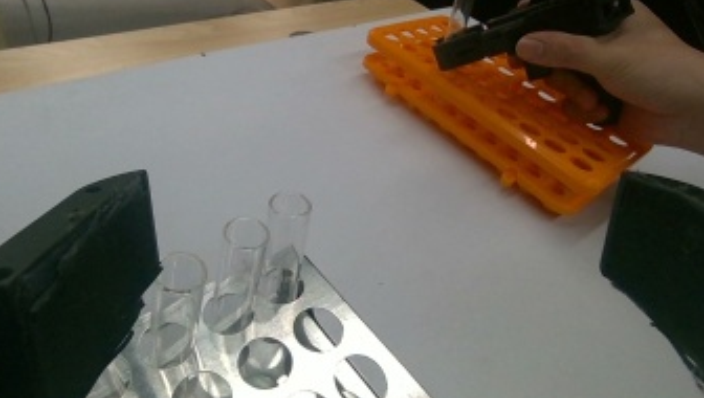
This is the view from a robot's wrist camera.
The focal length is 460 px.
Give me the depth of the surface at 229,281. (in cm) 15.2 cm
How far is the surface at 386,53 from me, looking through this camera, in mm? 417 mm
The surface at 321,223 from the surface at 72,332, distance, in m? 0.245 m
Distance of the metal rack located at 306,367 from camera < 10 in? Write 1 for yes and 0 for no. 1
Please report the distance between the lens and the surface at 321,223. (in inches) 12.1 in
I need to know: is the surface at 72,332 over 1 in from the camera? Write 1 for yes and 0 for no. 1
